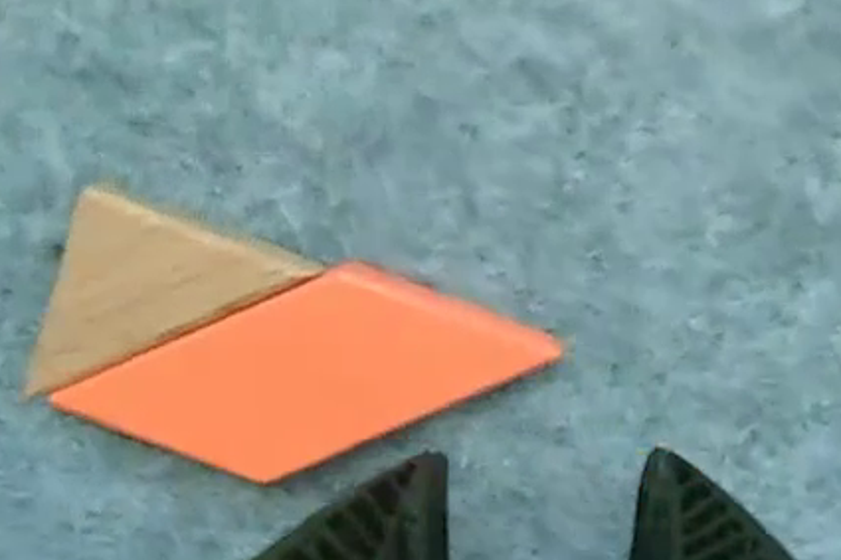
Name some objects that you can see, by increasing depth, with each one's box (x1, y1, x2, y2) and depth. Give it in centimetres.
brown wooden triangle block: [24, 186, 323, 398], 12.5 cm
orange parallelogram block: [51, 261, 562, 483], 12.8 cm

